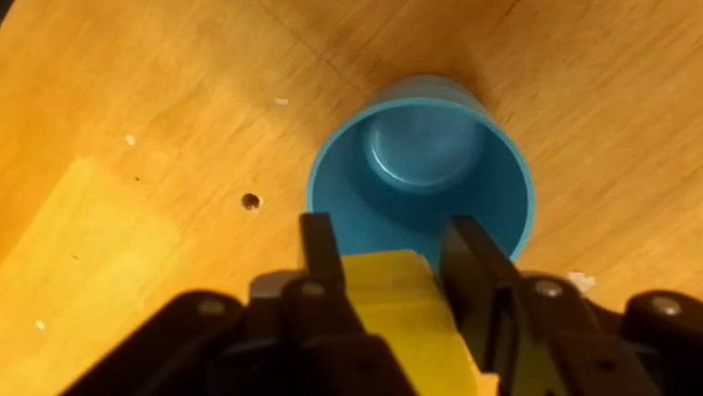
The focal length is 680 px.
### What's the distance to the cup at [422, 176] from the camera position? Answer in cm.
31

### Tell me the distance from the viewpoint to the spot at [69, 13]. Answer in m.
0.31

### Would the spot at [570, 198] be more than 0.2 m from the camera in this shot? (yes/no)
yes

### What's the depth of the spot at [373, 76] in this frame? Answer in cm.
30

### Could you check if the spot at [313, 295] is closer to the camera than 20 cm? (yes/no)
yes

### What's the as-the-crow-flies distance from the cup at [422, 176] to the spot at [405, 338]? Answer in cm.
16

